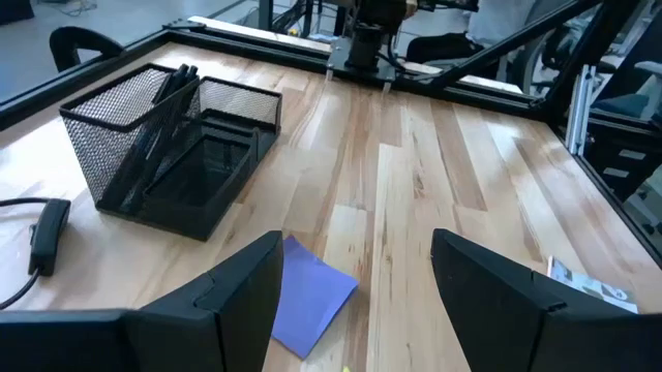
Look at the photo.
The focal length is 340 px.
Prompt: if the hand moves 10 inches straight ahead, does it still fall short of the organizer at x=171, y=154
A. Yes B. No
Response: B.

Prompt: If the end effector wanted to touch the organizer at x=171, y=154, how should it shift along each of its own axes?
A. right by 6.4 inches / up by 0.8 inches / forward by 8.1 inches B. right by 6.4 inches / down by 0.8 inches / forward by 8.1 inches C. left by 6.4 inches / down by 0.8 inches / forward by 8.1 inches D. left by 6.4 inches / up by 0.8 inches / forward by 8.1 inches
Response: C.

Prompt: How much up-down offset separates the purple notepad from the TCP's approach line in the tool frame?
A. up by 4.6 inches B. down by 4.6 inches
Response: B.

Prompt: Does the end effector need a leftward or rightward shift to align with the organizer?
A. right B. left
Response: B.

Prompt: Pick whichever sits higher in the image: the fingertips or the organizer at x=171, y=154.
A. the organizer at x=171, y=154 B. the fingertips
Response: A.

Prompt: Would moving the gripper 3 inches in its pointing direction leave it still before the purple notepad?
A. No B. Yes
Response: B.

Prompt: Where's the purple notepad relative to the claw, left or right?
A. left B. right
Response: A.

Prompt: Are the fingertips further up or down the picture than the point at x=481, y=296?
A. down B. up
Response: B.

